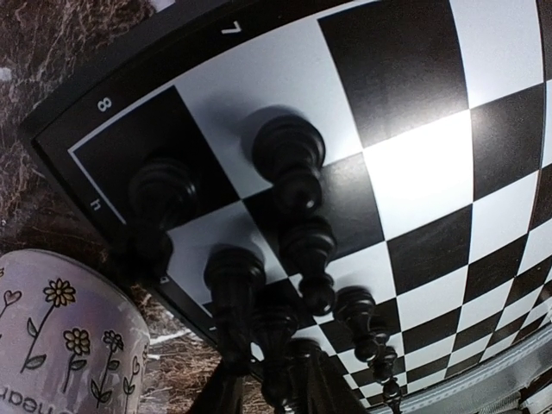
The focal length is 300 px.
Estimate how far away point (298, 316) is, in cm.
10.2
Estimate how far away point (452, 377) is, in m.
0.225
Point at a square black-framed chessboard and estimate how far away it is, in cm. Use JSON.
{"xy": [424, 94], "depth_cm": 5.8}
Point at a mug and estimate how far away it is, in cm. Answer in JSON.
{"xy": [75, 336], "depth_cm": 7.7}
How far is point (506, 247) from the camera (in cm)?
9.2
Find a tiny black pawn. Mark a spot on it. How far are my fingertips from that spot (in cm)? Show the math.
Where the fingertips would meet: pixel (275, 365), depth ≈ 9.2 cm
Tiny black pawn: pixel (288, 146), depth ≈ 5.5 cm
Ahead = object depth − fingertip depth = 5.5 − 9.2 = -3.7 cm
Right of the fingertips ≈ 0.1 cm
Down from the fingertips ≈ -6.6 cm
Total distance = √(ahead² + right² + down²) = √((-3.7)² + 0.1² + (-6.6)²) = 7.6 cm
